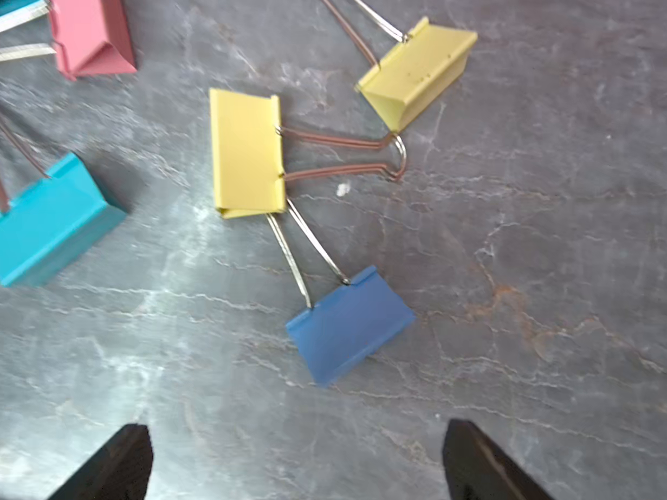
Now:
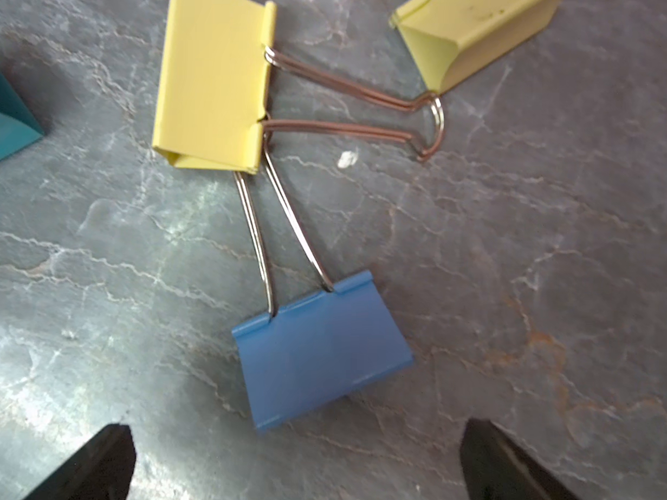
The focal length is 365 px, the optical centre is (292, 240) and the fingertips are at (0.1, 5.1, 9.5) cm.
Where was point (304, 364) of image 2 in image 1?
[341, 338]
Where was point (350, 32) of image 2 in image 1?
[329, 101]
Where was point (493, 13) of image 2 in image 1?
[423, 77]
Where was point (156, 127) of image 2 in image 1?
[216, 195]
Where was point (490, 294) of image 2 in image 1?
[461, 265]
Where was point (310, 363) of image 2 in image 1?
[345, 335]
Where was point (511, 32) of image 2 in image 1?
[439, 84]
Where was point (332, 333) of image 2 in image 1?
[355, 314]
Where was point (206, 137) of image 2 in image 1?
[248, 194]
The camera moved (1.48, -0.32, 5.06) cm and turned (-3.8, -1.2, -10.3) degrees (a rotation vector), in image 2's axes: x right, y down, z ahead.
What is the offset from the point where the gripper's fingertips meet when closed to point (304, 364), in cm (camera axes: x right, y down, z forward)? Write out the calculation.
In image 1: (341, 338)
Lens distortion: small
Without the rotation = (341, 338) rotated by (3.8, 1.2, 10.3) degrees = (332, 321)
Parallax in y = 321 − 364 = -43 px
Pixels from centre = 321 − 240 = 81 px
Depth = (focal length × move down − pixels from centre × move ahead) / parallax = (365 × (-0.32) − 81 × 5.06) / (-43) = (-116.8 − 409.86) / (-43) = -526.66 / (-43) = 12.2 cm
Right of the camera ≈ 0.4 cm
Down from the camera ≈ 3.9 cm
Offset = (right, down, depth) − fingertips = (0.4, 3.9, 12.2) − (0.1, 5.1, 9.5) = (0.3, -1.2, 2.7) cm
Between the fingers? no
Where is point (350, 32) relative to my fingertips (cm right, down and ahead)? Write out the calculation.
In image 1: (329, 101)
Lens distortion: small
Without the rotation = (329, 101) rotated by (3.8, 1.2, 10.3) degrees = (365, 82)
Parallax in y = 82 − 32 = 50 px
Pixels from centre = 82 − 240 = -158 px
Depth = (focal length × move down − pixels from centre × move ahead) / parallax = (365 × (-0.32) − (-158) × 5.06) / 50 = (-116.8 − (-799.48)) / 50 = 682.68 / 50 = 13.7 cm
Right of the camera ≈ 2.2 cm
Down from the camera ≈ -7.3 cm
Offset = (right, down, depth) − fingertips = (2.2, -7.3, 13.7) − (0.1, 5.1, 9.5) = (2.1, -12.4, 4.2) cm
Between the fingers? no
